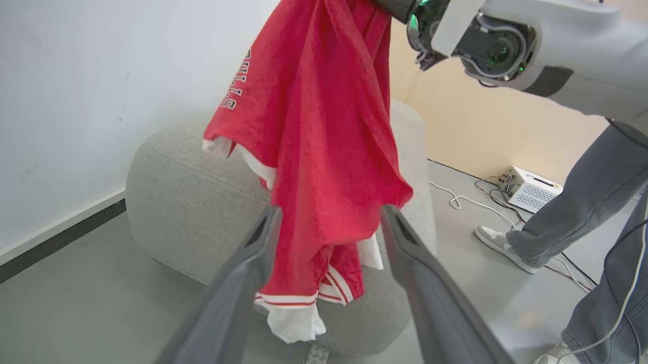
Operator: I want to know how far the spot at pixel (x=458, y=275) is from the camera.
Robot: about 35 in
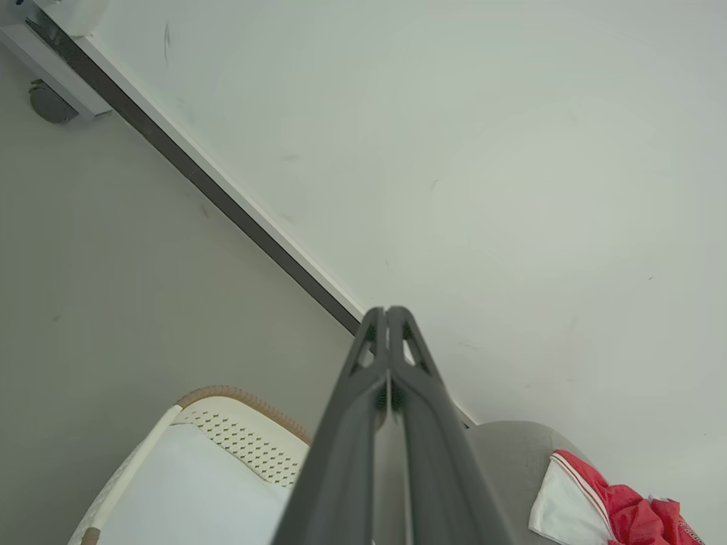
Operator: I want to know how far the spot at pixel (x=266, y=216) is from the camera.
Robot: about 31 in
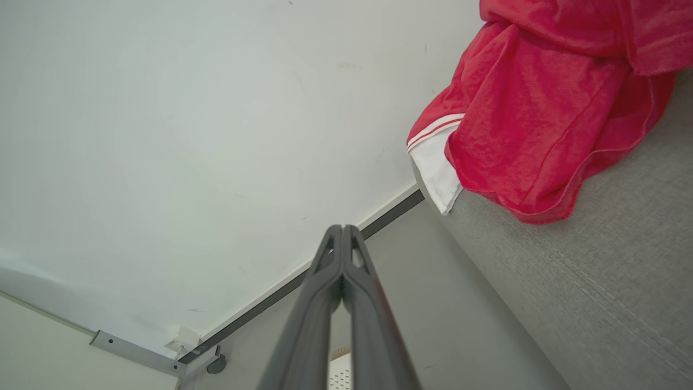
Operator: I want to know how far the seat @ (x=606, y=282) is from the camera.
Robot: about 6 in
